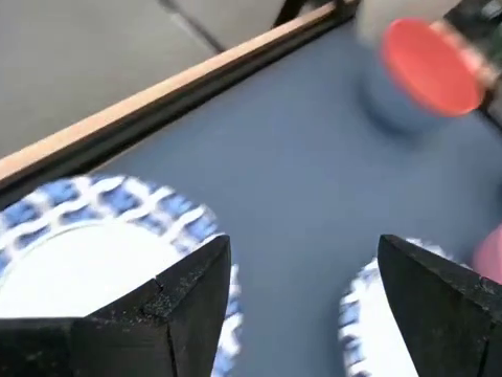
The blue-rimmed bowl near x=64, y=251 lies ahead of the gripper tips, along the gripper axis, by 11.3 cm.
Seen from the wrist camera, the blue-rimmed bowl near x=64, y=251 is offset from the fingertips by 16.1 cm left.
The gripper, to aim squarely at the blue-rimmed bowl near x=64, y=251, must move in the image down.
